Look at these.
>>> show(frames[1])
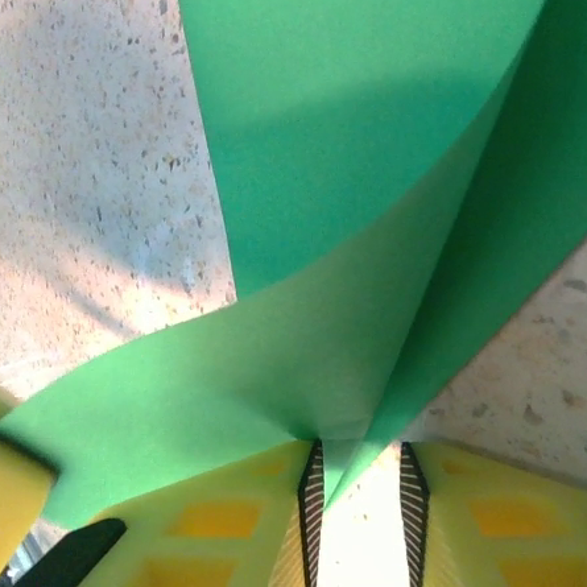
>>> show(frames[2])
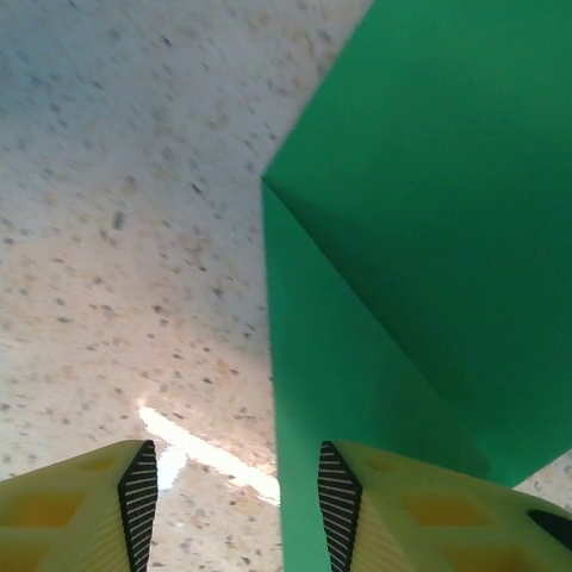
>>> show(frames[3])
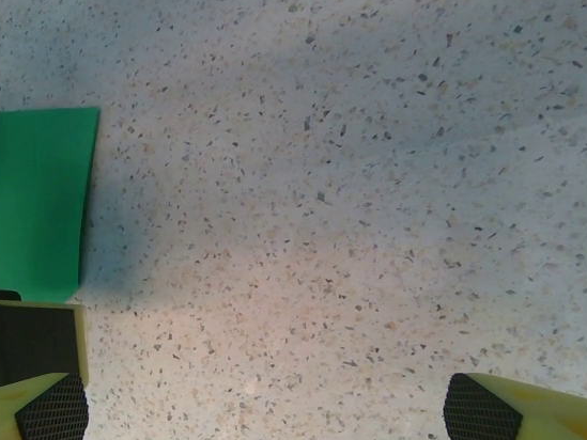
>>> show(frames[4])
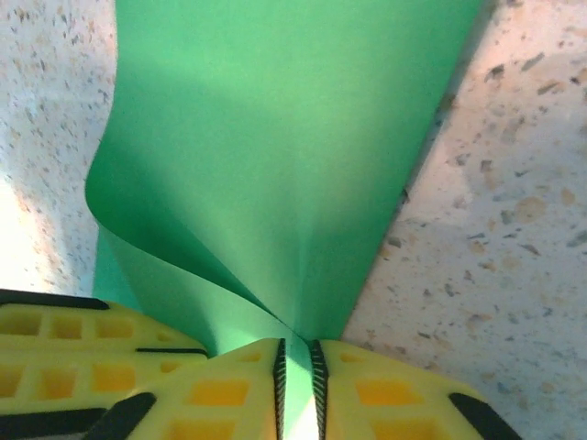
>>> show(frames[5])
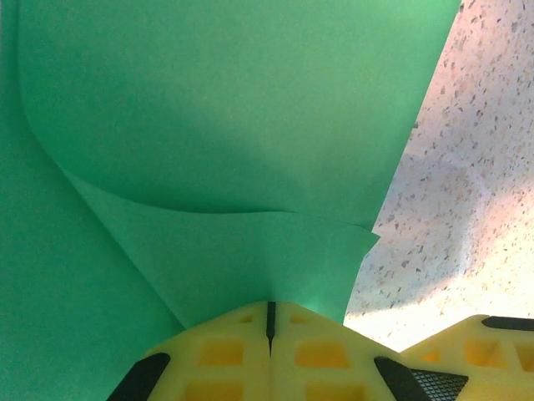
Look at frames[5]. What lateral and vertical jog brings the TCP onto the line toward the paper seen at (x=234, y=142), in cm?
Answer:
0.9 cm left, 5.2 cm up
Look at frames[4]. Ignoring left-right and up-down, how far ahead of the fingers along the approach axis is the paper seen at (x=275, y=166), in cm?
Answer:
1.5 cm
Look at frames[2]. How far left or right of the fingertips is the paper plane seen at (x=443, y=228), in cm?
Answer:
5.0 cm right
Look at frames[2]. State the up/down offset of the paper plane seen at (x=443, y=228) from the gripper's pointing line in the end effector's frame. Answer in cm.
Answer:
3.6 cm up
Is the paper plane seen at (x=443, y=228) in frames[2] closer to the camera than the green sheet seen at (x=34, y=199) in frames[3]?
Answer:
yes
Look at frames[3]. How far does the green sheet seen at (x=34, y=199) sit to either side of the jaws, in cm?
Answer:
13.9 cm left
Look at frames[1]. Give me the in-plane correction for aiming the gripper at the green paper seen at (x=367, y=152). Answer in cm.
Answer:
0.1 cm right, 5.2 cm up
